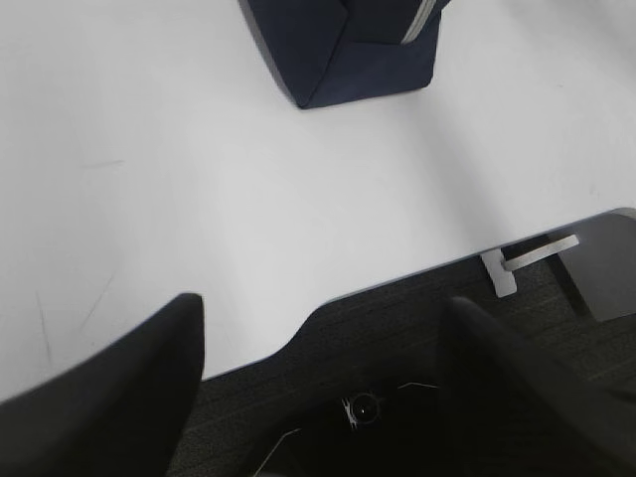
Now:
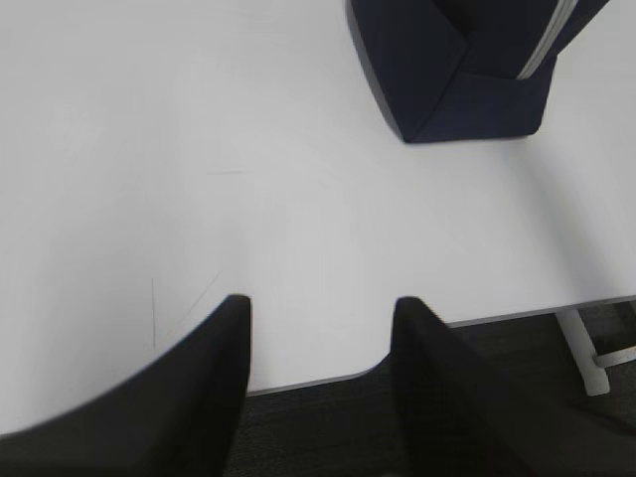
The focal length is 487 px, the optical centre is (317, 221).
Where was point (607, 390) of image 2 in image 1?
[514, 290]
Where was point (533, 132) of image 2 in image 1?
[426, 85]
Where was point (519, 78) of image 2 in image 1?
[403, 42]
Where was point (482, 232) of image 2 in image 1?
[379, 198]
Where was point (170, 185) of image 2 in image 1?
[44, 184]
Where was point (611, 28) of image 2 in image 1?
out of view
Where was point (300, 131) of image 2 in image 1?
[186, 105]
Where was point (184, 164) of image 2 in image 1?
[57, 157]
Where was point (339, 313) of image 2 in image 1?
[243, 301]
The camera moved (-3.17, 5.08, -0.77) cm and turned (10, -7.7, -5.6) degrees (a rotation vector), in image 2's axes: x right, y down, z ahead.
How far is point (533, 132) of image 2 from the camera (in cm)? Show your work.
Same point in image 1: (426, 85)
Lens distortion: small
With the camera's turn undone = (426, 85) rotated by (-10, 7.7, 5.6) degrees = (502, 184)
Shift in y = 184 - 132 = 52 px
Pixels from centre = 184 - 221 = -37 px
Depth = (focal length · move down - pixels from centre · move ahead) / shift = (487 · 5.08 - (-37) · (-0.77)) / 52 = (2473.96 - 28.49) / 52 = 2445.47 / 52 = 47.0 cm
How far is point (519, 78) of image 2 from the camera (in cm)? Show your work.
Same point in image 1: (403, 42)
Lens distortion: small
With the camera's turn undone = (403, 42) rotated by (-10, 7.7, 5.6) degrees = (480, 141)
Shift in y = 141 - 78 = 63 px
Pixels from centre = 141 - 221 = -80 px
Depth = (focal length · move down - pixels from centre · move ahead) / shift = (487 · 5.08 - (-80) · (-0.77)) / 63 = (2473.96 - 61.6) / 63 = 2412.36 / 63 = 38.3 cm
